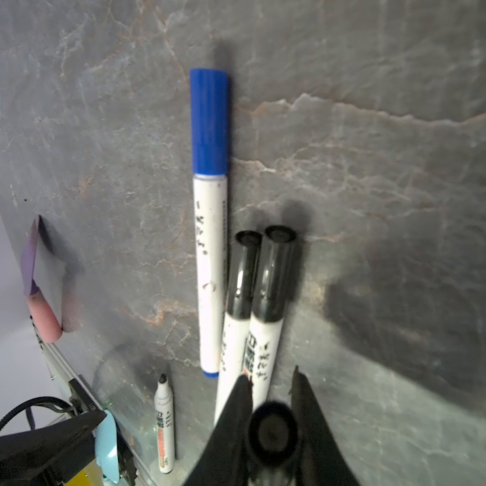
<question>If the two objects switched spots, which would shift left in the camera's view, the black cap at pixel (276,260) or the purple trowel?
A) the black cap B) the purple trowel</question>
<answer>A</answer>
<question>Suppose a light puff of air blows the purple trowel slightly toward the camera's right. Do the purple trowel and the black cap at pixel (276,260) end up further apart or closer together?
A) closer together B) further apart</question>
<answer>A</answer>
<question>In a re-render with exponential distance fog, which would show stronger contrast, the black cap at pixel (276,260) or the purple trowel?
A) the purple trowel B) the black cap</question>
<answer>B</answer>
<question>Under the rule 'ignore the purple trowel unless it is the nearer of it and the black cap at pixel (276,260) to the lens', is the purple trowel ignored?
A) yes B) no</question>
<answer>A</answer>
